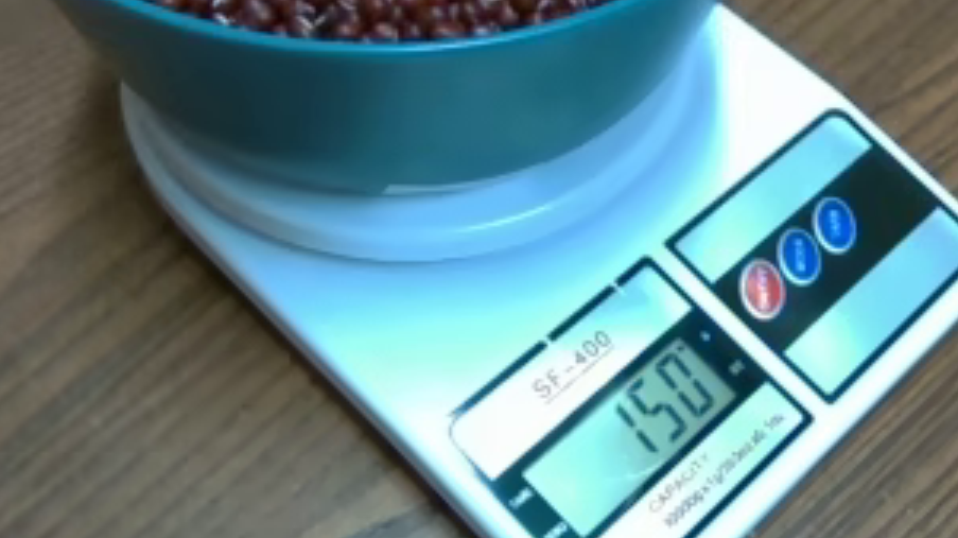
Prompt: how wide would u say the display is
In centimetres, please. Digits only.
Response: 2.0

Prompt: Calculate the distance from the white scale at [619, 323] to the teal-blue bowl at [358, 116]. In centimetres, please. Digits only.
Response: 8.1

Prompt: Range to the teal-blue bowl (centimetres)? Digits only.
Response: 18.4

